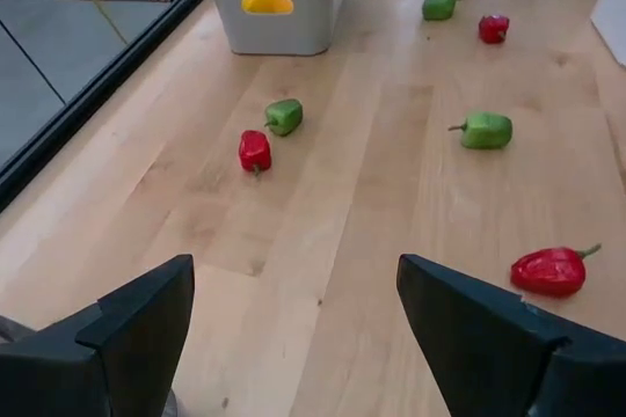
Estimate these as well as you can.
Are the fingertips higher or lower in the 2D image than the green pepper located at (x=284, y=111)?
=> lower
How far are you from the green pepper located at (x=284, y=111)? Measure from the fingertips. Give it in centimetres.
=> approx. 26.2 cm
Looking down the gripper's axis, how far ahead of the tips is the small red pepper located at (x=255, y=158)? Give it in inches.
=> approx. 8.7 in
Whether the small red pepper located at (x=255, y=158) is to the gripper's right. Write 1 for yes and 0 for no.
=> 0
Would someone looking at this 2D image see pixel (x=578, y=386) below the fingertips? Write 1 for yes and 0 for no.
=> 1
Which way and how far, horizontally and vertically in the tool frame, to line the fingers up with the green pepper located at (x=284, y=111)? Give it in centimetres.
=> right 0.9 cm, then up 2.5 cm
